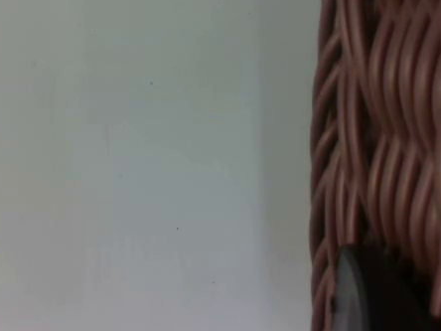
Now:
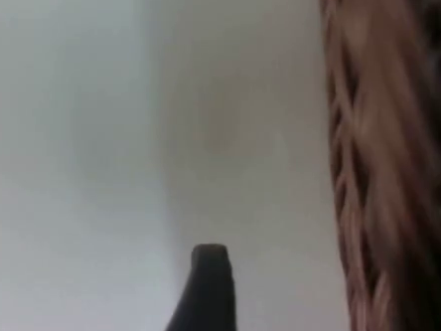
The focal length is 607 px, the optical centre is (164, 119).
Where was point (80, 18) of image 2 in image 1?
out of view
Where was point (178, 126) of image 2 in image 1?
out of view
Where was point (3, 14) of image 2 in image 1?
out of view
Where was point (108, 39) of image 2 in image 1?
out of view
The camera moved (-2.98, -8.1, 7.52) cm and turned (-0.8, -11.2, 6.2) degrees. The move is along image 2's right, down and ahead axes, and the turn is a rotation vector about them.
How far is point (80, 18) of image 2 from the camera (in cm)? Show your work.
Match in image 1: out of view, so can't triangulate
Depth ≈ 15.6 cm
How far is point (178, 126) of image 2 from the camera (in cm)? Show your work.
Match in image 1: out of view, so can't triangulate
Depth ≈ 16.4 cm
